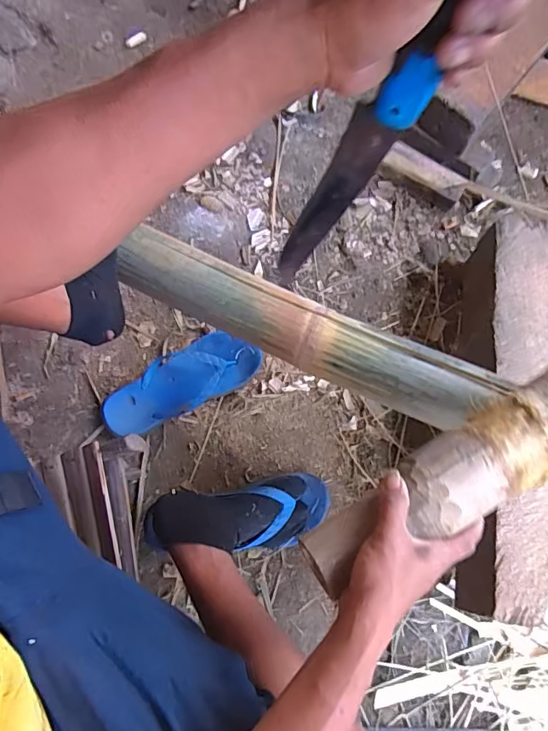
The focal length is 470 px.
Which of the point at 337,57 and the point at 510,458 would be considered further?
the point at 510,458

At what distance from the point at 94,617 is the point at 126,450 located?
232 millimetres

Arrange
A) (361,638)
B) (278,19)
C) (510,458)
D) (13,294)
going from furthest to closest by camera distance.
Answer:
(510,458)
(361,638)
(13,294)
(278,19)

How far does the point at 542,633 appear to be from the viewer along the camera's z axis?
64.9cm

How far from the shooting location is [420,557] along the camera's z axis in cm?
37.8

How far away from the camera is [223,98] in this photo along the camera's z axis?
10.17 inches

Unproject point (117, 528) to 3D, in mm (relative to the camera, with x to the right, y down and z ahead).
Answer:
(-194, 206, 563)

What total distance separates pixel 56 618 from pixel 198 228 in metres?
0.704

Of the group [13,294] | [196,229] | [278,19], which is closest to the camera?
[278,19]

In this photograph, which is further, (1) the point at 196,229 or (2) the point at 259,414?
(1) the point at 196,229

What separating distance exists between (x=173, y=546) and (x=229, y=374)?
0.300 meters

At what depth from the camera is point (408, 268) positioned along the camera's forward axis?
89.9 cm

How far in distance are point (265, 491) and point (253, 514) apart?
1.57 inches

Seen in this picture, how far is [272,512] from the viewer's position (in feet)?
2.122

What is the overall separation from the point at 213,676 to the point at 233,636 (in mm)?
88

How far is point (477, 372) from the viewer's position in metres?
0.558

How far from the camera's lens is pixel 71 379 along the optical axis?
78.9 centimetres

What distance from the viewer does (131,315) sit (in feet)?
2.751

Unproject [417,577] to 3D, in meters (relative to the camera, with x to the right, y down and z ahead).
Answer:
(0.116, 0.176, 0.368)

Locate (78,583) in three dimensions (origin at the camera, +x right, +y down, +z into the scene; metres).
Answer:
(-0.169, 0.192, 0.390)

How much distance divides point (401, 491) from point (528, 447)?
12.9cm

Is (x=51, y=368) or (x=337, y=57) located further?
(x=51, y=368)

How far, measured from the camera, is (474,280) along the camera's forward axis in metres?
0.847
